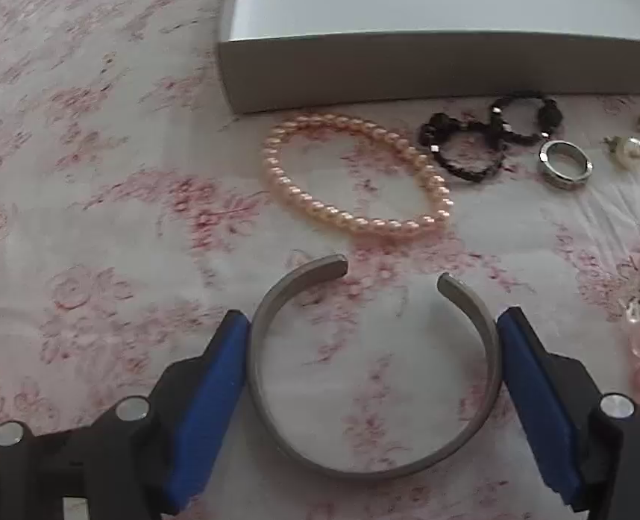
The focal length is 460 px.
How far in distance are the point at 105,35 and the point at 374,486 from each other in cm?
26.6

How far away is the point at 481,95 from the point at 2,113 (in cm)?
24.7

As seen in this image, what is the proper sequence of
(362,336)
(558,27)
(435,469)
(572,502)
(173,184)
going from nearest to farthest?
(572,502)
(435,469)
(362,336)
(173,184)
(558,27)

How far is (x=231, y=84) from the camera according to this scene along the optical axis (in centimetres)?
16.3

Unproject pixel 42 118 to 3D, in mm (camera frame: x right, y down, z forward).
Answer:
(-142, -65, 192)

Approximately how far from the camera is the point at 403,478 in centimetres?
10.7

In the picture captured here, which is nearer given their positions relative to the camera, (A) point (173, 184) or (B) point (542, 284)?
(B) point (542, 284)

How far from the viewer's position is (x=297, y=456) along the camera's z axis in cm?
10.9

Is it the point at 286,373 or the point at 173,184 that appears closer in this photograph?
the point at 286,373

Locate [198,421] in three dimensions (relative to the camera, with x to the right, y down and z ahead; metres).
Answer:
(-0.023, 0.030, 0.080)

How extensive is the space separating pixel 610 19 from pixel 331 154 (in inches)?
8.36

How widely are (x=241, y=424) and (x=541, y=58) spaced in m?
0.171

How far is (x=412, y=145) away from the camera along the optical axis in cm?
16.6

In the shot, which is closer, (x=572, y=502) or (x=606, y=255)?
(x=572, y=502)

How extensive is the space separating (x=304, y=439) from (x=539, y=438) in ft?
0.195

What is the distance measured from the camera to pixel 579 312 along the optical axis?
125mm

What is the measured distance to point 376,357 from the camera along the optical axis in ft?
0.408

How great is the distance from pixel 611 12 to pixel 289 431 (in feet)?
0.983

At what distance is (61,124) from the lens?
0.187 m

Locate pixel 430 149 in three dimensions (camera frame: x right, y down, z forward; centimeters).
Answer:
(4.0, -4.0, 15.8)

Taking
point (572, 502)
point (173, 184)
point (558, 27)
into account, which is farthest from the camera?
point (558, 27)

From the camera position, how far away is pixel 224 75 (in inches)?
6.30

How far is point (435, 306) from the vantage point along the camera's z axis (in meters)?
0.131
